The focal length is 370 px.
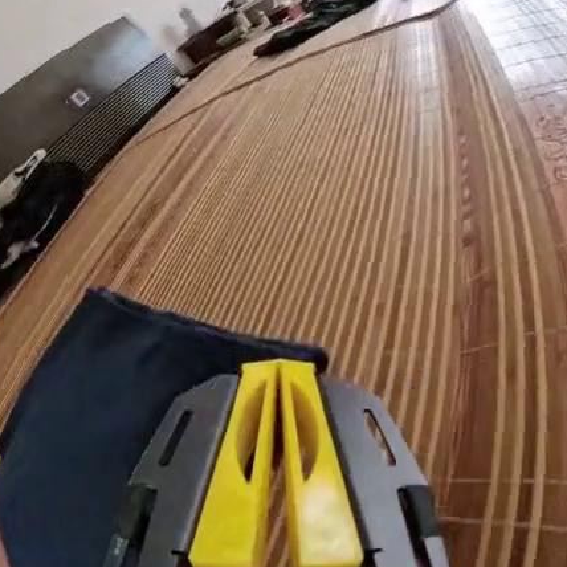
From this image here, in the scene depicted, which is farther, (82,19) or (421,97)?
(82,19)

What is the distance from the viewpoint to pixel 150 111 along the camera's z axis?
1.937 m

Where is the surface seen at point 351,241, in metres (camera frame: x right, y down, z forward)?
(0.060, -0.038, 0.330)

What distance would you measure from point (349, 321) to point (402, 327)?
0.043m

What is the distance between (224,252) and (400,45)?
53.1cm

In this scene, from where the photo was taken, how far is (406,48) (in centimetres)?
58.9

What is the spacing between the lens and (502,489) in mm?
141

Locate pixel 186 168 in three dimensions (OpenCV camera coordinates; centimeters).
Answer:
(-19.8, -23.7, 73.8)

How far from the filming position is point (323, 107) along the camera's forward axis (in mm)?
570

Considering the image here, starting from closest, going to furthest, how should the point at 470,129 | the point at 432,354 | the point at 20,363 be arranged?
the point at 432,354, the point at 470,129, the point at 20,363

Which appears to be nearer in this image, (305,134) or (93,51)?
(305,134)

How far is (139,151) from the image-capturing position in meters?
1.131

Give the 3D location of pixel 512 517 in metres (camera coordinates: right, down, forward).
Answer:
(0.105, 0.103, 0.130)

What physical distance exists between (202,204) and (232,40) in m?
1.971

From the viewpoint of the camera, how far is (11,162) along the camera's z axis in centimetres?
135.1

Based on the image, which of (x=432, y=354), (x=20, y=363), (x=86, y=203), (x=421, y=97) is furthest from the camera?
(x=86, y=203)

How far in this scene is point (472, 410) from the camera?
17.9 cm

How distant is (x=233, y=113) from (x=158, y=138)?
391 mm

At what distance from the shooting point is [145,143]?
1.176 m

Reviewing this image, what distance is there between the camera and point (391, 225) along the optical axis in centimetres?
31.6

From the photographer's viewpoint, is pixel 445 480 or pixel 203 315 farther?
pixel 203 315

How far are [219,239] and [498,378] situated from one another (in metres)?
0.366

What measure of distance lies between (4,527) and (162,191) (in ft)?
2.071
